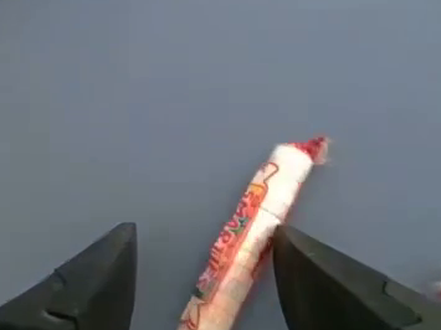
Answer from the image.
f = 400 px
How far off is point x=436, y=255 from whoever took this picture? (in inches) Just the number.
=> 5.0
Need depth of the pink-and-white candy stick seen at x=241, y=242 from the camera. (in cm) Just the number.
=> 11.2
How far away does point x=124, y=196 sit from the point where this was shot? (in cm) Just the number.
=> 11.9
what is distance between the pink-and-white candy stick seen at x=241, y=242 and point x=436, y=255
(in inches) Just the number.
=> 2.3
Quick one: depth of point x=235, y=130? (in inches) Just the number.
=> 5.1
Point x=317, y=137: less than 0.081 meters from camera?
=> nope
